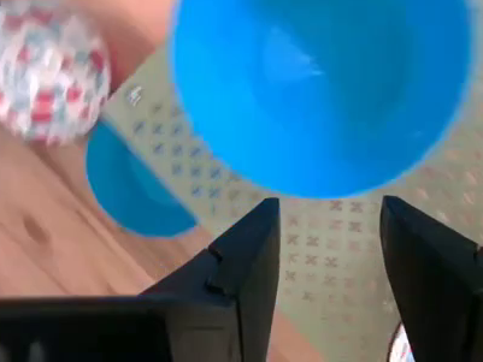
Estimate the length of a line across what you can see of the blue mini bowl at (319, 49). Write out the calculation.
Actual span: about 11.2 cm
Edge pixels: (174, 63), (471, 63)
Span in pixels = 471 - 174 = 297 px
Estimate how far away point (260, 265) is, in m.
0.073
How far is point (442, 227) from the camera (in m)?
0.083
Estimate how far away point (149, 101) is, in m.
0.218
